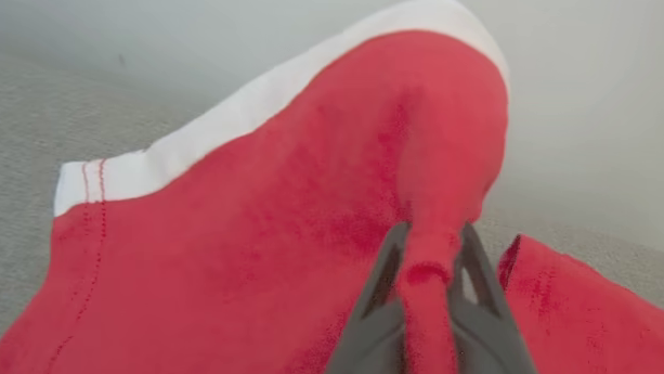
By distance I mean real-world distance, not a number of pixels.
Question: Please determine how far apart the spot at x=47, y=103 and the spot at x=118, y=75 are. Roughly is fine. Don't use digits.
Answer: Twenty centimetres

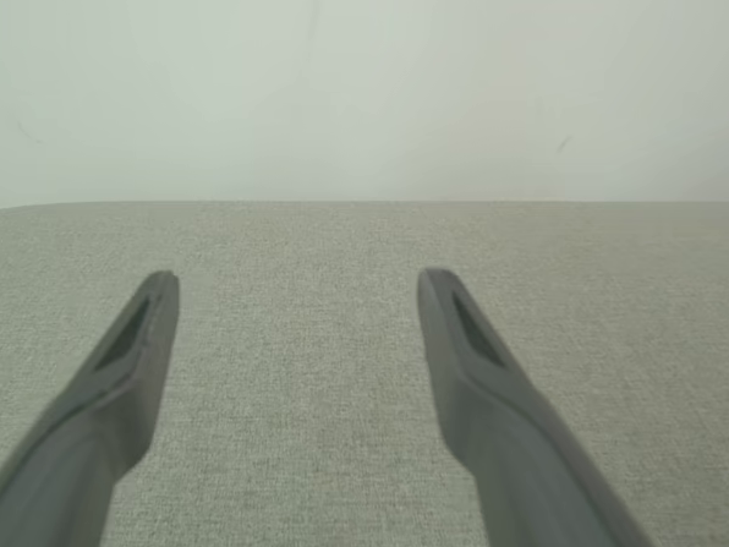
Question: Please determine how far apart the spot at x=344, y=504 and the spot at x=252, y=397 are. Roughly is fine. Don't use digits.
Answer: Seven centimetres

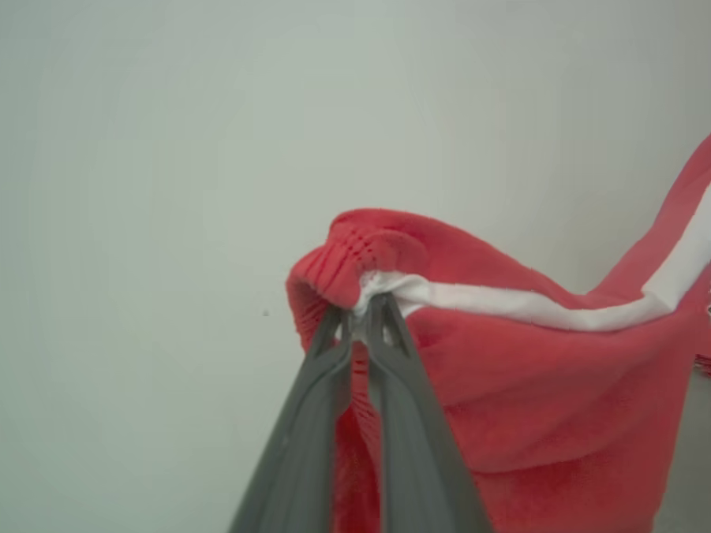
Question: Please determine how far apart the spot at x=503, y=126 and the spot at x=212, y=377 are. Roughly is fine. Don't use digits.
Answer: Fifty-six centimetres

